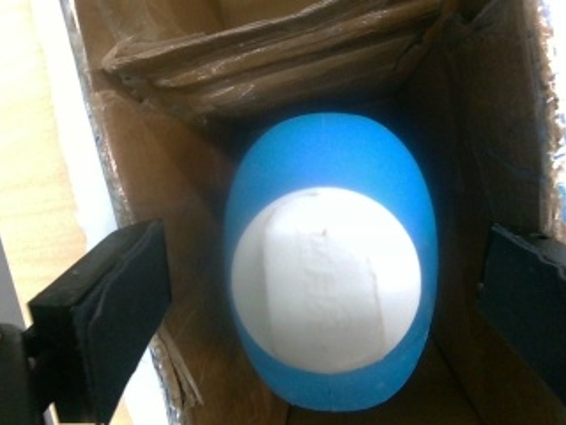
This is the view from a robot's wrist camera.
depth at point column 190, row 119: 14.5cm.
Euclidean distance point column 264, row 78 to point column 214, row 188: 4.7cm.
point column 48, row 181 minus point column 168, row 337 depth: 20.3cm.
point column 190, row 119 / point column 168, row 337 distance: 8.3cm.
